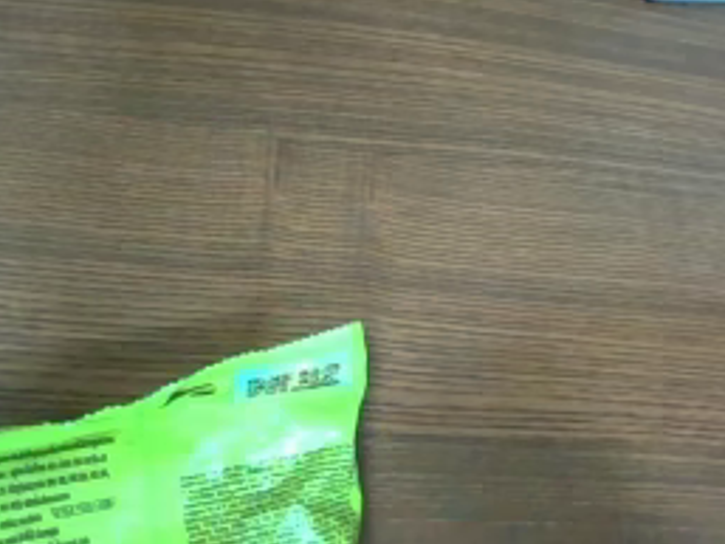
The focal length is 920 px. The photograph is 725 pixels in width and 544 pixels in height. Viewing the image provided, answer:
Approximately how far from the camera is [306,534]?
0.291 meters

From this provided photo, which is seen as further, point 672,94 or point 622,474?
point 672,94

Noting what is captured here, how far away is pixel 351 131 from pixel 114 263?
100 millimetres

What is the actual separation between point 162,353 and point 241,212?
0.057m

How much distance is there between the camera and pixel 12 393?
29.2 centimetres

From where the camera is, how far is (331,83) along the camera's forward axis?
341 mm

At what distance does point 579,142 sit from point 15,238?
0.218m

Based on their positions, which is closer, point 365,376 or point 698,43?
point 365,376

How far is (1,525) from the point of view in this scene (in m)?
0.264

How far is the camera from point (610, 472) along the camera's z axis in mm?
358

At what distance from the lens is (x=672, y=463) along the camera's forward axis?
36.7 centimetres

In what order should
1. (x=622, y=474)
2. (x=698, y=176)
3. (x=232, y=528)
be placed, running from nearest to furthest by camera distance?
(x=232, y=528) < (x=622, y=474) < (x=698, y=176)

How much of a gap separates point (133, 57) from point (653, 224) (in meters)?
0.214

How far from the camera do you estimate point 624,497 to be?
359mm

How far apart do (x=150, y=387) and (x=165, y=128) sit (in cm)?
9.1

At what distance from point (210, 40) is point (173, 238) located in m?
0.074

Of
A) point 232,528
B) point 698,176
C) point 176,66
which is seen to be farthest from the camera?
point 698,176

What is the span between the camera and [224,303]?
0.318 m

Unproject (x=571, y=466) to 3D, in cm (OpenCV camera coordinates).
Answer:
(7.8, 7.4, 35.3)

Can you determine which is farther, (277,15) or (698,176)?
(698,176)

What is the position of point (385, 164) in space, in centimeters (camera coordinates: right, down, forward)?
(0.8, -4.0, 34.3)

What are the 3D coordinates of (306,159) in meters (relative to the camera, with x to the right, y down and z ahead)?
(-0.021, -0.041, 0.334)

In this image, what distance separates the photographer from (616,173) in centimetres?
37.5
